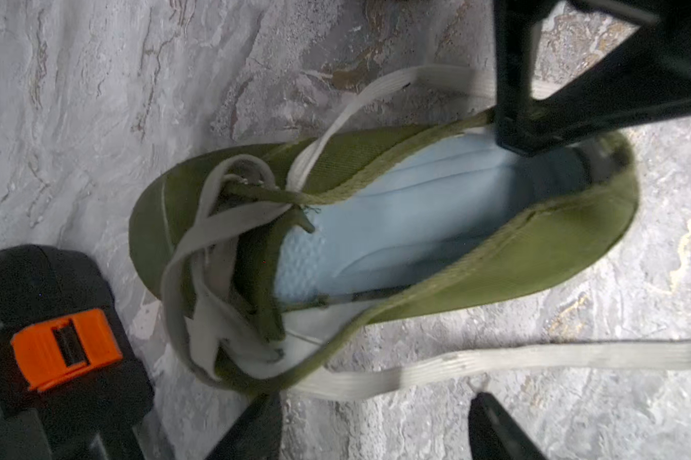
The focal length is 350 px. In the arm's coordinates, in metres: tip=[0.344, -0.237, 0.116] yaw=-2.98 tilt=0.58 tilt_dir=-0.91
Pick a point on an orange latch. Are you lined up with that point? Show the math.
Orange latch: at (62, 347)
Going straight down, the gripper lands at: (433, 322)
Gap right in the picture ≈ -0.213 m
Gap up in the picture ≈ -0.015 m
Picture right, in the arm's axes = (cos(yaw), sin(yaw)) = (cos(-2.98), sin(-2.98)) = (-0.987, -0.161)
Picture up, in the arm's axes = (-sin(yaw), cos(yaw)) = (0.161, -0.987)
Move = gap right · picture right + gap up · picture up = -0.213 · (-0.987, -0.161) + (-0.015) · (0.161, -0.987) = (0.208, 0.049) m
Target = tip + move = (0.344, -0.237) + (0.208, 0.049) = (0.552, -0.188) m
Distance to move = √(0.208² + 0.049²) = 0.214 m
Lined up (within 0.02 m)? 0.214 ≥ 0.02, so no
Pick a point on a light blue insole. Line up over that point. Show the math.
Light blue insole: at (398, 213)
Going straight down, the gripper lands at: (433, 322)
Gap right in the picture ≈ -0.016 m
Gap up in the picture ≈ 0.058 m
Picture right, in the arm's axes = (cos(yaw), sin(yaw)) = (cos(-2.98), sin(-2.98)) = (-0.987, -0.161)
Picture up, in the arm's axes = (-sin(yaw), cos(yaw)) = (0.161, -0.987)
Move = gap right · picture right + gap up · picture up = -0.016 · (-0.987, -0.161) + 0.058 · (0.161, -0.987) = (0.025, -0.055) m
Target = tip + move = (0.344, -0.237) + (0.025, -0.055) = (0.369, -0.292) m
Distance to move = √(0.025² + (-0.055)²) = 0.060 m
Already lined up (within 0.02 m)? 0.060 ≥ 0.02, so no
